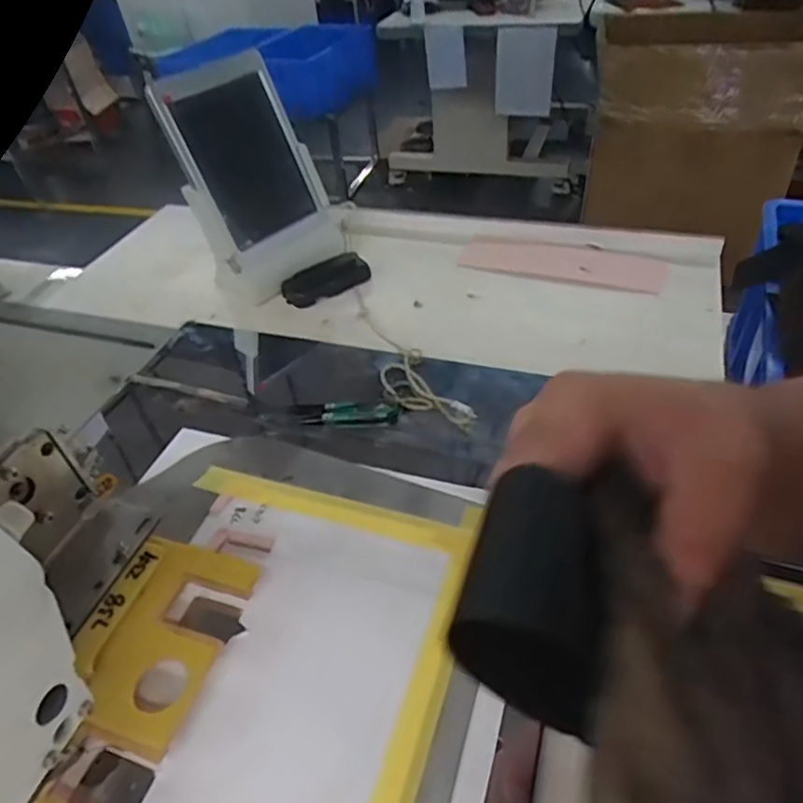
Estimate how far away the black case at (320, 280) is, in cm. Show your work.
Opposite edges: (284, 298), (366, 263)
Real size ≈ 11.2 cm
Size in the image = √((366 - 284)² + (298 - 263)²) = 89 px
Focal length ≈ 610 px
Depth = focal length · real size / size in the image = 610 · 11.2 / 89 = 76.8 cm
